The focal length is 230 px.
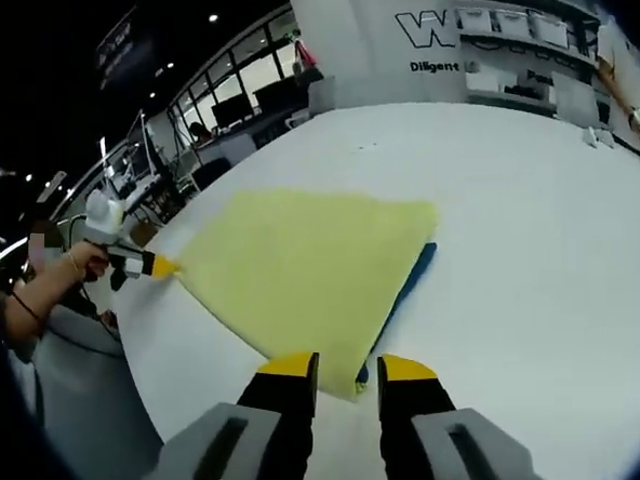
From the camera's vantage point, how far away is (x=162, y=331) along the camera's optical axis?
7.85 inches

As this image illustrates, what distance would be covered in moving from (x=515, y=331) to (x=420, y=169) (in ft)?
0.80

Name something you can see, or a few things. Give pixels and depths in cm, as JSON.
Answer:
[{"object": "blue template", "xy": [407, 289], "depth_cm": 16.3}]

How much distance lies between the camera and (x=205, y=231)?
31.9 cm

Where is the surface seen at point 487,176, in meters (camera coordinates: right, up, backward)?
(0.221, 0.090, -0.238)

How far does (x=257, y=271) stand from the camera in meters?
0.22

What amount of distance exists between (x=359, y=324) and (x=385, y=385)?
80 mm

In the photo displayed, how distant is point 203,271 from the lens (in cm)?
25.1

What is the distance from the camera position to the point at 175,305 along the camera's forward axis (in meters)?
0.22

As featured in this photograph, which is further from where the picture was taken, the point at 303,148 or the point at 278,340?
the point at 303,148

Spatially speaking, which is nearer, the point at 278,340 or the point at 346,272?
the point at 278,340

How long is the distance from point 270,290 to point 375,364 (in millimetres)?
113

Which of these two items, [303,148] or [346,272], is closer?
[346,272]

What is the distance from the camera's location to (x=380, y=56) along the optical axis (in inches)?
57.30

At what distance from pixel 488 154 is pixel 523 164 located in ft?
0.22

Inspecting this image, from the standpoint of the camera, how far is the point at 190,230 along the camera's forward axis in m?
0.34

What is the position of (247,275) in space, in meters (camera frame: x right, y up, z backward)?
(-0.076, -0.035, -0.225)

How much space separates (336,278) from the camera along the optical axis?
18.9 cm
